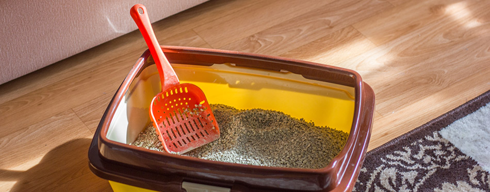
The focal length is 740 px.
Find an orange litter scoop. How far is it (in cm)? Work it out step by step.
Position in the image: (176, 101)
Edges: (135, 5), (195, 147)
Size in pixels = √((195 - 135)² + (147 - 5)²) = 154 px
True size ≈ 25.0 cm
Distance = focal length · true size / size in pixels = 740 · 25.0 / 154 = 120.1 cm
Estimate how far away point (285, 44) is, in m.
1.470
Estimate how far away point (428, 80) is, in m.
1.362
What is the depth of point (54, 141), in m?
1.294
